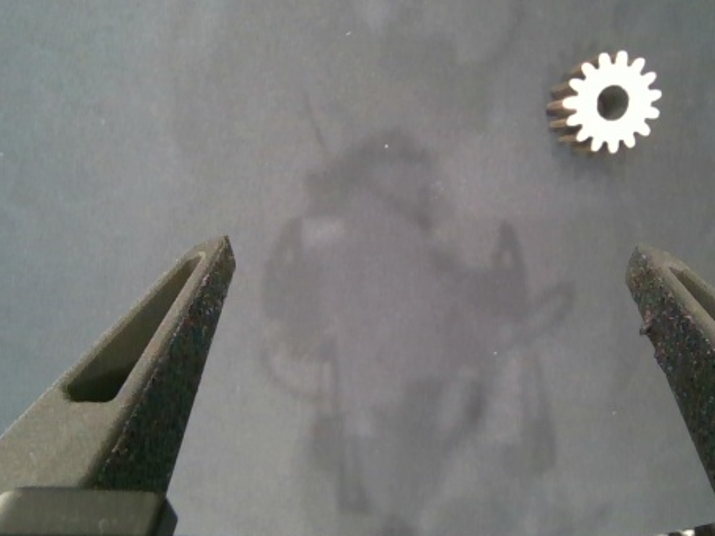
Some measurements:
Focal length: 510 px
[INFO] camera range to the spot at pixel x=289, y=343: 0.273 m
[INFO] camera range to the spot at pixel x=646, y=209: 0.250 m
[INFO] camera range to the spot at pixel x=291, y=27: 0.237 m
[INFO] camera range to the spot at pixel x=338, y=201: 0.255 m
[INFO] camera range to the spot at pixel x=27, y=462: 0.068 m
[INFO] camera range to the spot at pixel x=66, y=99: 0.248 m
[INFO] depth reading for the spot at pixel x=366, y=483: 0.291 m
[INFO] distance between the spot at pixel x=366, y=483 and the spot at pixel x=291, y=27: 0.243 m
